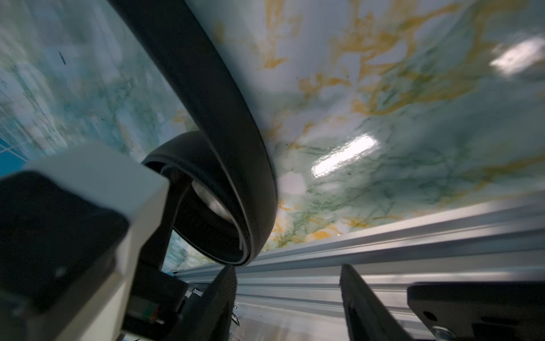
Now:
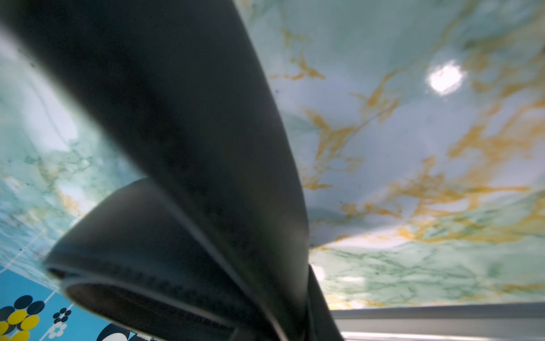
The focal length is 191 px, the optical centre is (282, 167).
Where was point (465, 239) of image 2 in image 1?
[418, 102]
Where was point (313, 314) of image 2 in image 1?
moved
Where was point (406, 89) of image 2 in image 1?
out of view
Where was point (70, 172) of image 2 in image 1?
[122, 98]
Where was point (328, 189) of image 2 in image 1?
[284, 65]
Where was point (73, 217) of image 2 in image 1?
[129, 148]
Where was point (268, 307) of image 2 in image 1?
moved
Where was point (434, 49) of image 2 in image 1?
out of view
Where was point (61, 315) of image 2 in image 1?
hidden
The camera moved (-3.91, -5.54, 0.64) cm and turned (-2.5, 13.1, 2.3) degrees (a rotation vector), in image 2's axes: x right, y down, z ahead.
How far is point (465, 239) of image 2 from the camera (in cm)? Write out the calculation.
Match in image 1: (418, 102)
Lens distortion: small
Without the rotation = (418, 102) rotated by (2.5, -13.1, -2.3) degrees = (360, 97)
Shift in y = 97 - 239 = -142 px
Pixels from centre = 97 - 167 = -70 px
Depth = (focal length · move down - pixels from centre · move ahead) / shift = (191 · (-5.54) - (-70) · 0.64) / (-142) = (-1058.14 - (-44.8)) / (-142) = -1013.34 / (-142) = 7.1 cm
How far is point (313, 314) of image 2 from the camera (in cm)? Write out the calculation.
Match in image 1: it moved, so can't triangulate
Depth ≈ 6.4 cm
